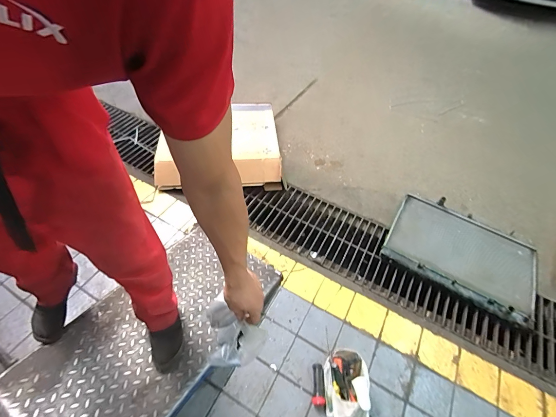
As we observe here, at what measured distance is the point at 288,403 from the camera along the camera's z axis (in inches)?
38.98

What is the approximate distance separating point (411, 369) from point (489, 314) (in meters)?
0.422

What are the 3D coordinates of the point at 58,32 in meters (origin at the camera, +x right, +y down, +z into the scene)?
(-0.157, -0.126, 0.206)

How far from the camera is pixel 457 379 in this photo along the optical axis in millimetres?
1009

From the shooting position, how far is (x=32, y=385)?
87.9cm

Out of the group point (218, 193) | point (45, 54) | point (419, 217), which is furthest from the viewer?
point (419, 217)

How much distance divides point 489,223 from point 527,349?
62.3 centimetres

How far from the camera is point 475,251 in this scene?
4.396ft

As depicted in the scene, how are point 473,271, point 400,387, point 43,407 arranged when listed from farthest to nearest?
point 473,271 > point 400,387 > point 43,407

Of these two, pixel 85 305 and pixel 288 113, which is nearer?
pixel 85 305

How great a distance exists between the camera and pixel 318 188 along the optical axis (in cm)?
178.1

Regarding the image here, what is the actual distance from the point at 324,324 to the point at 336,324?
4.7 cm

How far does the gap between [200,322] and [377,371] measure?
67.9cm

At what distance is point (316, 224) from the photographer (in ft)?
5.338

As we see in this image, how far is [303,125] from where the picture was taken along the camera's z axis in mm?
2203

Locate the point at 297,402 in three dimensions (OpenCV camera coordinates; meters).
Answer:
(0.068, 0.665, 0.989)

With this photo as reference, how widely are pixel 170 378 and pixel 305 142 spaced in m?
1.594

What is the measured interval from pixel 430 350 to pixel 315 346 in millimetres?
429

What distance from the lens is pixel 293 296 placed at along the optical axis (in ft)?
4.173

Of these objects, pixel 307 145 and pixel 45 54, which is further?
pixel 307 145

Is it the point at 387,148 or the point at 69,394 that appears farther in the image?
the point at 387,148

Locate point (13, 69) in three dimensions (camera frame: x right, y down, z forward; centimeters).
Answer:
(-23.2, -12.2, 25.4)

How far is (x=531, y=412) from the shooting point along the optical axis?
0.906 metres
